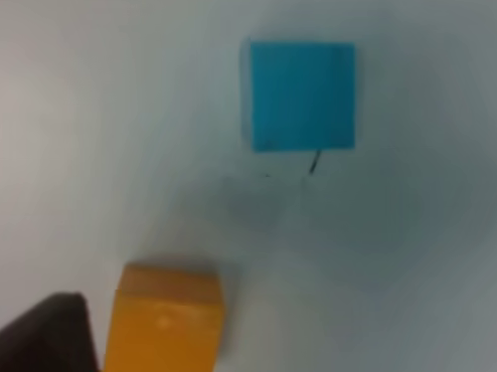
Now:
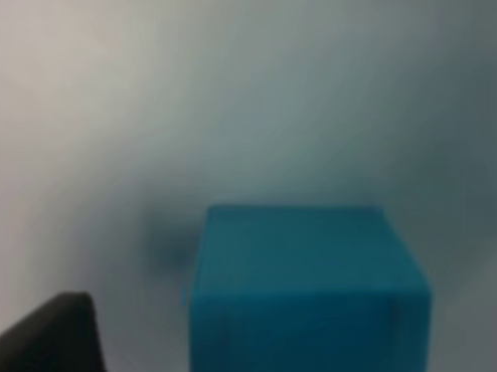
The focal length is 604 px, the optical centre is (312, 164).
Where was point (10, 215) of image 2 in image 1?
[137, 59]
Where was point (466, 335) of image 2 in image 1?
[378, 128]
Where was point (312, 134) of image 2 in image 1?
[290, 15]
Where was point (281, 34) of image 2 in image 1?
out of view
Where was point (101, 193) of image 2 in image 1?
[183, 47]
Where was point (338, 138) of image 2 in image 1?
[303, 17]
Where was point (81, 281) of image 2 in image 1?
[173, 96]
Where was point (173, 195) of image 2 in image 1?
[220, 48]
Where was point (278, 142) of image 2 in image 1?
[272, 19]
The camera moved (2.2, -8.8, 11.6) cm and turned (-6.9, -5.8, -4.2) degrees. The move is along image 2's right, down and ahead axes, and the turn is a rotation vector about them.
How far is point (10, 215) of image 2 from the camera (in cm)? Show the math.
Match in image 1: (137, 59)
Lens distortion: small
Without the rotation = (137, 59) rotated by (6.9, 5.8, 4.2) degrees = (208, -25)
Shift in y = -25 − 215 = -240 px
Pixels from centre = -25 − 164 = -189 px
Depth = (focal length × move down − pixels from centre × move ahead) / shift = (604 × (-8.8) − (-189) × 11.6) / (-240) = (-5315.2 − (-2192.4)) / (-240) = -3122.8 / (-240) = 13.0 cm
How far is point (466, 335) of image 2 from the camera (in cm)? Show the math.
Match in image 1: (378, 128)
Lens distortion: small
Without the rotation = (378, 128) rotated by (6.9, 5.8, 4.2) degrees = (447, 60)
Shift in y = 60 − 335 = -275 px
Pixels from centre = 60 − 164 = -104 px
Depth = (focal length × move down − pixels from centre × move ahead) / shift = (604 × (-8.8) − (-104) × 11.6) / (-275) = (-5315.2 − (-1206.4)) / (-275) = -4108.8 / (-275) = 14.9 cm
